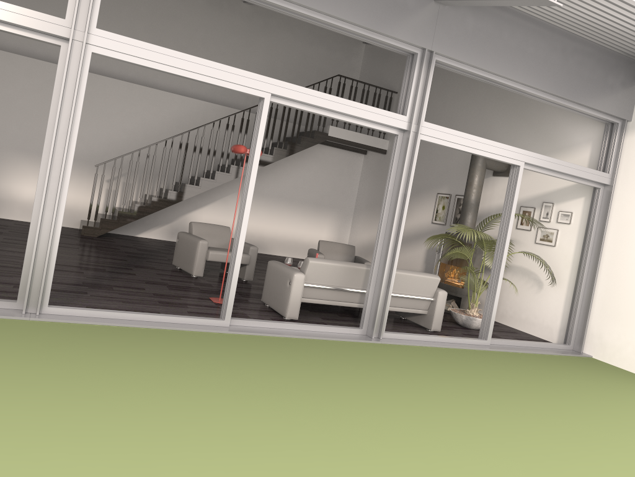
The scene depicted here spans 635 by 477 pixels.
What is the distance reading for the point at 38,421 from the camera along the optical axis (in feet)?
8.80

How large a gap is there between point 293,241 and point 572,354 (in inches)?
274

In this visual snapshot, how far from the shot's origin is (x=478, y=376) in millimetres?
5060

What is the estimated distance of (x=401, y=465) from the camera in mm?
2929

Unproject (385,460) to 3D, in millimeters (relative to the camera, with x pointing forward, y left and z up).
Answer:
(2954, -365, -1306)

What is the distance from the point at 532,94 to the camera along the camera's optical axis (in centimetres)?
644

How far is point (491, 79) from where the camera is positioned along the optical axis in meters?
6.17

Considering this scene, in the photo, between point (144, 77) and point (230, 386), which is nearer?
point (230, 386)

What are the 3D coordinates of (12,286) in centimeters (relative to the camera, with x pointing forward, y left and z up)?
(523, 290, -66)

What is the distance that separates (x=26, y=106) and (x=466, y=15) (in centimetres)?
818

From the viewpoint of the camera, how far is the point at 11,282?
212 inches

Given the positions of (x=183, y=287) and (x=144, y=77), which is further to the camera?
(x=144, y=77)

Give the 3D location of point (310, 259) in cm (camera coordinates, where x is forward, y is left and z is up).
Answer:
(596, 7, -46)

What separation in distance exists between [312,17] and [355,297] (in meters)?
3.08

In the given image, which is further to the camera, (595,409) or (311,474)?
(595,409)

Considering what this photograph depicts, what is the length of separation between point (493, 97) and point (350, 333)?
5625mm

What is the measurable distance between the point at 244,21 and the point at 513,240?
7.97m

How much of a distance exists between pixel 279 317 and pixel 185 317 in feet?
4.45

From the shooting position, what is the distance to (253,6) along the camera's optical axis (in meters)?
12.8

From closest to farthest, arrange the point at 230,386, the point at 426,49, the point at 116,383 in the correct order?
1. the point at 116,383
2. the point at 230,386
3. the point at 426,49

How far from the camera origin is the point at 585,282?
719 centimetres

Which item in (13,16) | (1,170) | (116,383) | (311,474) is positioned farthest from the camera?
(1,170)

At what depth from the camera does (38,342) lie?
3810mm
